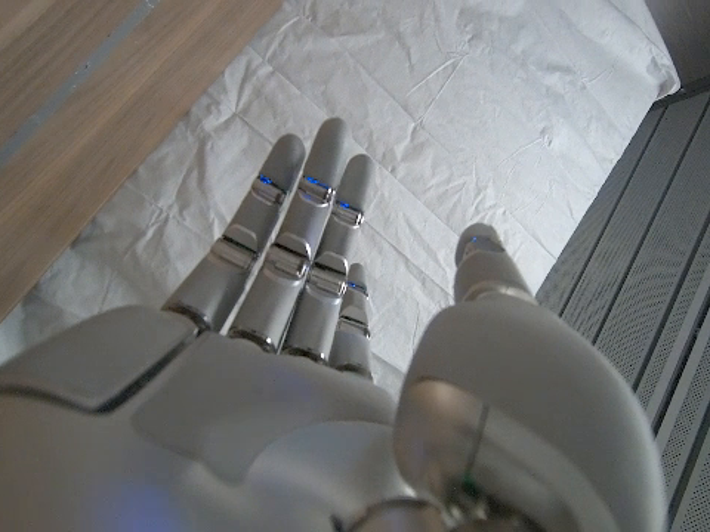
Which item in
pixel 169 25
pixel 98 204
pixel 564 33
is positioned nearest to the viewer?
pixel 169 25

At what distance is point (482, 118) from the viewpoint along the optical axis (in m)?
0.755

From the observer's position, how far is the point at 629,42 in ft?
2.967

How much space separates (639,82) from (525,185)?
1.591ft

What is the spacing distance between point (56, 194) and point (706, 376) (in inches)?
65.92

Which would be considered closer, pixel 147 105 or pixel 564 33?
pixel 147 105

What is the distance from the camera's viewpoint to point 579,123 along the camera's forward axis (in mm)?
853

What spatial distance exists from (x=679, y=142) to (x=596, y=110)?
3.976 ft

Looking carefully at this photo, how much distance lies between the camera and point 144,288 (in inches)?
21.25

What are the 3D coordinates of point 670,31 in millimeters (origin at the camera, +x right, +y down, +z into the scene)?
(1503, -1030, 1599)

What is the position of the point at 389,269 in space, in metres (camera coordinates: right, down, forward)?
(0.074, 0.008, 0.694)

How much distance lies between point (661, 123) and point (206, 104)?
226.3cm

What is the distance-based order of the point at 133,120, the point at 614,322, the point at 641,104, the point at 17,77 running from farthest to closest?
1. the point at 614,322
2. the point at 641,104
3. the point at 133,120
4. the point at 17,77

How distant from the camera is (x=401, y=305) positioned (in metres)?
0.707

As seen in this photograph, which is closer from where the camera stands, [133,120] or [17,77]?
[17,77]

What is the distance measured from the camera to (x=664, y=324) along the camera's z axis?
1220 mm

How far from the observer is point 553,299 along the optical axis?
1.630 meters

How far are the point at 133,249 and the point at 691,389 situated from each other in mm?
1593

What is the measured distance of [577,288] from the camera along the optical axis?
1.568 metres

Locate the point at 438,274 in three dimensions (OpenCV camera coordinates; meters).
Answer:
(0.188, 0.017, 0.738)

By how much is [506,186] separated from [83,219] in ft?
2.721

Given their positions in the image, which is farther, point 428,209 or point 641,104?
point 641,104

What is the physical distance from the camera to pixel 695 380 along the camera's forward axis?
3.504ft
